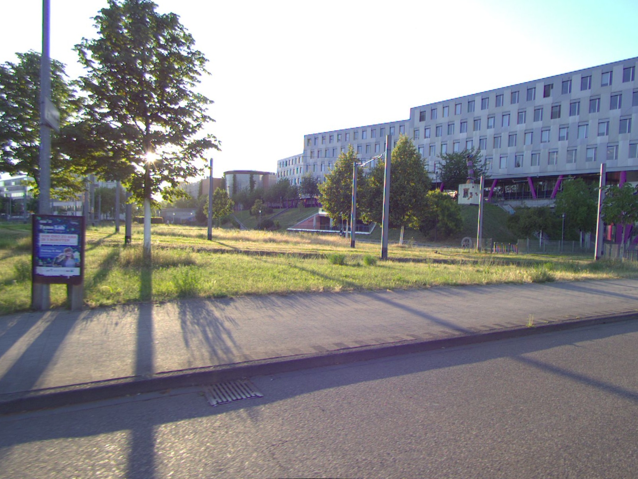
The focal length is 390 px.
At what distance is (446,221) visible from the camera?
47.9 meters

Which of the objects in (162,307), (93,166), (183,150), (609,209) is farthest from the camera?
(609,209)

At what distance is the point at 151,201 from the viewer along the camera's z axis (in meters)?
13.7

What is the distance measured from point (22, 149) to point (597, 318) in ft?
67.5

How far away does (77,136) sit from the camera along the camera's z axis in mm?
10950

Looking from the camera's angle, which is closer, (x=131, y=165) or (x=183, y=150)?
(x=183, y=150)

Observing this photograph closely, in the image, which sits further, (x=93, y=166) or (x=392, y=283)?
(x=93, y=166)

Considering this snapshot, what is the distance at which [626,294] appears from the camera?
1096cm

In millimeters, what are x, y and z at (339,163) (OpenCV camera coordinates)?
(2180, -7829, 42423)

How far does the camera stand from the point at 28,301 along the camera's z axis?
5.86m

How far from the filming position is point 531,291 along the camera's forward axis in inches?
410

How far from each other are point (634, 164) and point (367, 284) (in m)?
68.8

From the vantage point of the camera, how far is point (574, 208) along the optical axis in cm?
4565

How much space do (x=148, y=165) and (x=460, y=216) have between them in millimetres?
44846

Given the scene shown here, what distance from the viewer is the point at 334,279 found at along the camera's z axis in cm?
1024

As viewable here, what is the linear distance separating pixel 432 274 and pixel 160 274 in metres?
8.03

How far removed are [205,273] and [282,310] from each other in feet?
15.6

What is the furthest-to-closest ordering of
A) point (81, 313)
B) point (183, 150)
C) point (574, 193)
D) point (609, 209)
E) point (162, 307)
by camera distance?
point (574, 193), point (609, 209), point (183, 150), point (162, 307), point (81, 313)

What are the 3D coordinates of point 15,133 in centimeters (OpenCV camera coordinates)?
(-1277, -429, 1641)

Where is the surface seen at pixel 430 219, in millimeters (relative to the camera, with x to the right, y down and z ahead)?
(16000, -2772, 56379)

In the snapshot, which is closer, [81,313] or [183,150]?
[81,313]

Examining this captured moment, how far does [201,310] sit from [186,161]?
823cm

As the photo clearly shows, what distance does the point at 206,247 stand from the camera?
21760mm
